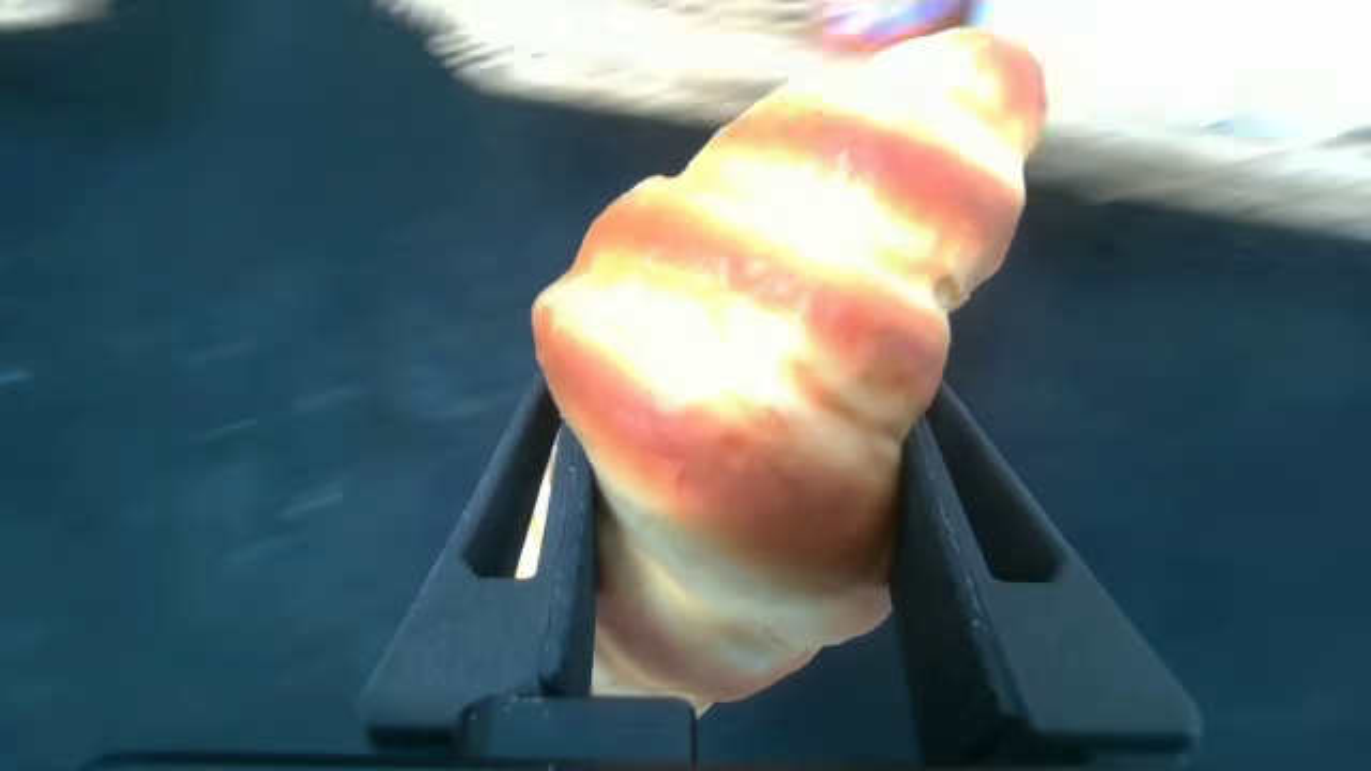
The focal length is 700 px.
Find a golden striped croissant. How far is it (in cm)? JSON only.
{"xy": [740, 320], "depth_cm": 8.7}
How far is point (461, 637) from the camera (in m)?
0.07
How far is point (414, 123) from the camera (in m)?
0.21
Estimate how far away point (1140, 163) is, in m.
0.23
